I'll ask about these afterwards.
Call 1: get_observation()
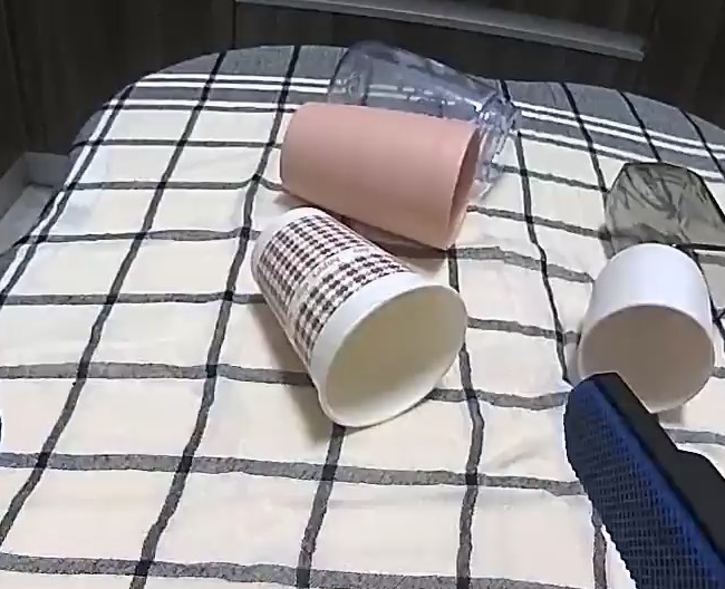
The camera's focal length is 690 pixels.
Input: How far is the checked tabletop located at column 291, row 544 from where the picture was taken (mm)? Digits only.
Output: 254
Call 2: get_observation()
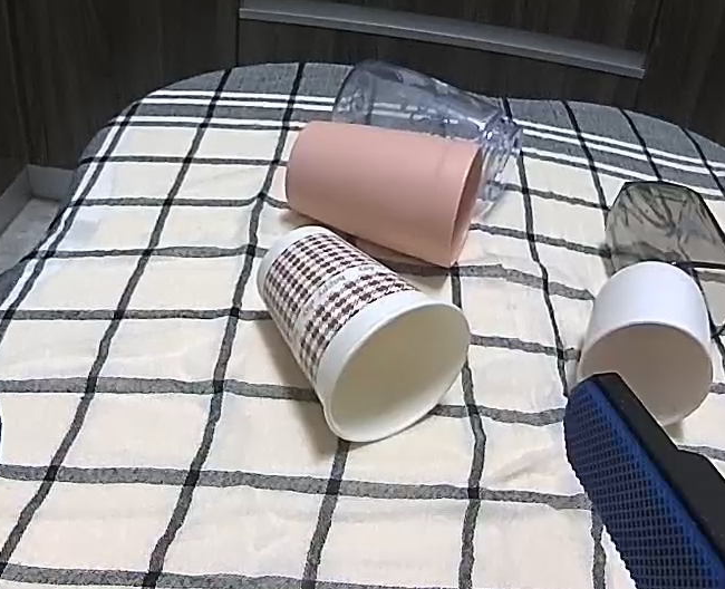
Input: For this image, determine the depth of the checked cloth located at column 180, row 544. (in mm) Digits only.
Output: 254
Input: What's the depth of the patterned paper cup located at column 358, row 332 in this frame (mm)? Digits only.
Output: 271
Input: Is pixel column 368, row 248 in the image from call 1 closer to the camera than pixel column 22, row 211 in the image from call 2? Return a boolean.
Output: true
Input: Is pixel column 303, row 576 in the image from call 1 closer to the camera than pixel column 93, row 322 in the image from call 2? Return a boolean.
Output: true
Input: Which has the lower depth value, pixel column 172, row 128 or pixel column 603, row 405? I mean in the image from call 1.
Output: pixel column 603, row 405
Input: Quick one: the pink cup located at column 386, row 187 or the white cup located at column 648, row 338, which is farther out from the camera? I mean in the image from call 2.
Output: pink cup
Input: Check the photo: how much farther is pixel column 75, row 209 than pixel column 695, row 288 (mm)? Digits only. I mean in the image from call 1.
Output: 83
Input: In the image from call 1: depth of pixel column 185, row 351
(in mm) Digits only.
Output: 320
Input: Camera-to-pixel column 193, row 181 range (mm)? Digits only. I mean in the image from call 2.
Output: 442
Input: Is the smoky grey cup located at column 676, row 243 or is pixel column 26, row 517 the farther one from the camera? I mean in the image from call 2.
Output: smoky grey cup located at column 676, row 243
